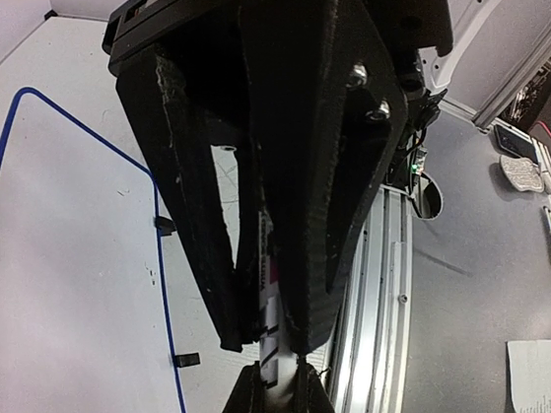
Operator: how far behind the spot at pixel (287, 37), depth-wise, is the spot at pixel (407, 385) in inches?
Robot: 11.8
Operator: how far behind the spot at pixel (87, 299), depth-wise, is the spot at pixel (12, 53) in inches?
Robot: 10.3
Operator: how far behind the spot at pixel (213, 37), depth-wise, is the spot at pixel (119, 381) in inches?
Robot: 6.1
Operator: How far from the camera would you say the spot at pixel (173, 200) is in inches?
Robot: 3.1
